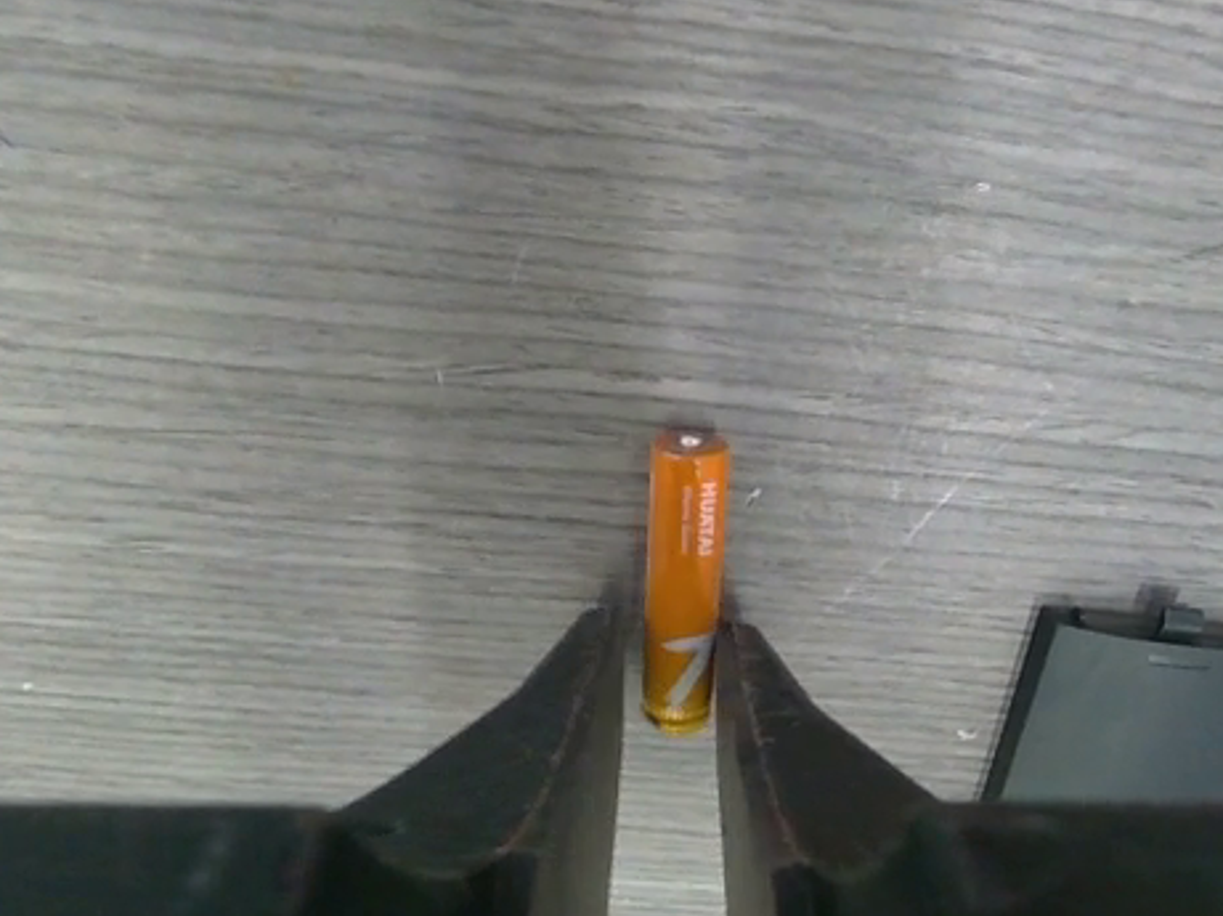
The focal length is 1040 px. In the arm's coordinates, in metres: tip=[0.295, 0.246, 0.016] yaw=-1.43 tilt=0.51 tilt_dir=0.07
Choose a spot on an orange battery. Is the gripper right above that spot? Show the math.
Orange battery: pixel (691, 460)
Spot straight below the gripper: (666, 639)
Gap right in the picture ≈ 0.003 m
Gap up in the picture ≈ 0.029 m
Picture right, in the arm's axes = (cos(yaw), sin(yaw)) = (cos(-1.43), sin(-1.43)) = (0.140, -0.990)
Picture up, in the arm's axes = (-sin(yaw), cos(yaw)) = (0.990, 0.140)
Move = gap right × picture right + gap up × picture up = 0.003 × (0.140, -0.990) + 0.029 × (0.990, 0.140) = (0.029, 0.001) m
Goal = tip + move = (0.295, 0.246) + (0.029, 0.001) = (0.324, 0.247) m
Distance to move = √(0.029² + 0.001²) = 0.029 m
Lined up (within 0.02 m)? 0.029 ≥ 0.02, so no
